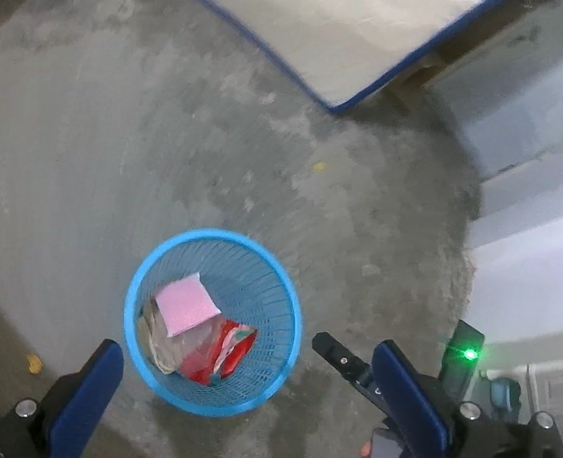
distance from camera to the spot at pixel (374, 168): 110.2 cm.
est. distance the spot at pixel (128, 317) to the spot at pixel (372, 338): 69.3 cm.
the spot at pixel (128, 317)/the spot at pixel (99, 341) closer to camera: The spot at pixel (128, 317).
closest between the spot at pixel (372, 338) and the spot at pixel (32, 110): The spot at pixel (32, 110).
